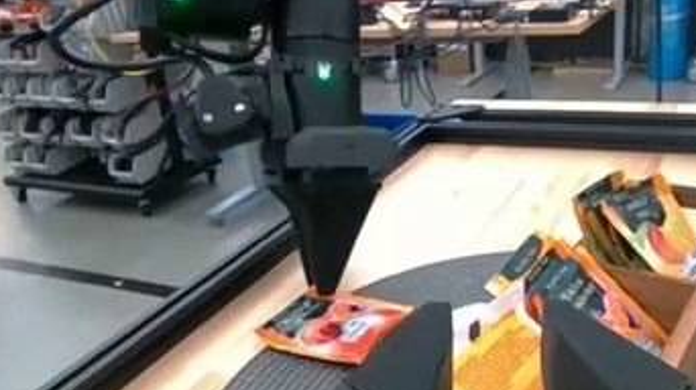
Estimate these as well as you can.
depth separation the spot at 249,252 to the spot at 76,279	2014 mm
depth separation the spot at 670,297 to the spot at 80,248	2451 mm
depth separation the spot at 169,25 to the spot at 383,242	116 mm
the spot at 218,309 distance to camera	443 mm
